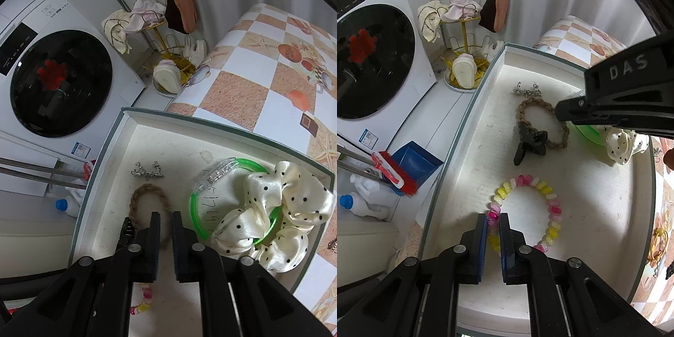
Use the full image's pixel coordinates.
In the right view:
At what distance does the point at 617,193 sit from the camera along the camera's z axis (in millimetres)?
146

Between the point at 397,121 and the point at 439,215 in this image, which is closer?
the point at 439,215

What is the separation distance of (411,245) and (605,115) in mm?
201

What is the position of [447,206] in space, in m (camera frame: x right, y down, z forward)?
(-0.050, 0.032, 0.127)

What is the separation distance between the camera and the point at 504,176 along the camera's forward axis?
5.49 inches

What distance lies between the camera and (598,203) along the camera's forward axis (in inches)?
5.50

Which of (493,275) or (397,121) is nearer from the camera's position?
(493,275)

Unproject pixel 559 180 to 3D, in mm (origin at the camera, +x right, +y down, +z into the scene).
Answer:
(50, 10, 142)

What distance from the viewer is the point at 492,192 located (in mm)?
135

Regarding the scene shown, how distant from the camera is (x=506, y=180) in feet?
0.45

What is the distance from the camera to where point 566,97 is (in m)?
0.17

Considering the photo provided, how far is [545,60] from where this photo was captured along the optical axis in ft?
0.54

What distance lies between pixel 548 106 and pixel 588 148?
0.06 meters

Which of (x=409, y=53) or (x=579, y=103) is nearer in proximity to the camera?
(x=579, y=103)

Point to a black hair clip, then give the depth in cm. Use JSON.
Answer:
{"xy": [528, 145], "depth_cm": 13.3}

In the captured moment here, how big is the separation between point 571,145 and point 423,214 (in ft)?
0.54

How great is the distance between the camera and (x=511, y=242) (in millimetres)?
84

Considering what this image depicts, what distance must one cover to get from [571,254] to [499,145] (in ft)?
0.40

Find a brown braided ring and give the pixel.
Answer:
(531, 102)

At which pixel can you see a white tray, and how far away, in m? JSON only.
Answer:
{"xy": [466, 124], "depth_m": 0.121}
